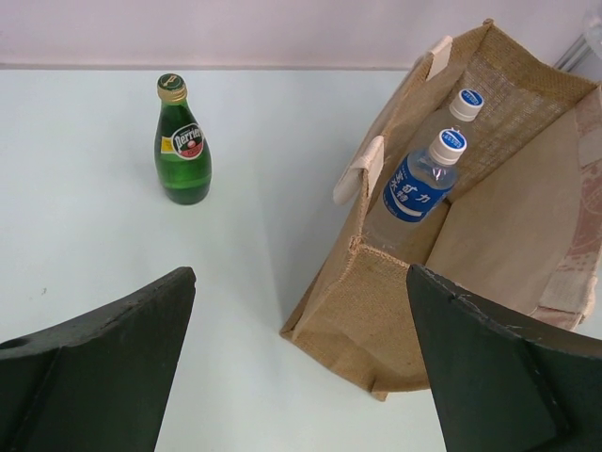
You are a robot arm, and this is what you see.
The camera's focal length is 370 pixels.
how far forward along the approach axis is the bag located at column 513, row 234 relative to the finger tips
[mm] Approx. 165mm.
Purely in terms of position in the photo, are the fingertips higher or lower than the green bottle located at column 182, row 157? The fingertips are lower in the photo.
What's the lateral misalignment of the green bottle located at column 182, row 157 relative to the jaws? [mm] 138mm left.
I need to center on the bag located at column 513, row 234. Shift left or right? Right, judging by the image.
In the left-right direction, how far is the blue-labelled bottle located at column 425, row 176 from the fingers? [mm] About 129mm right.
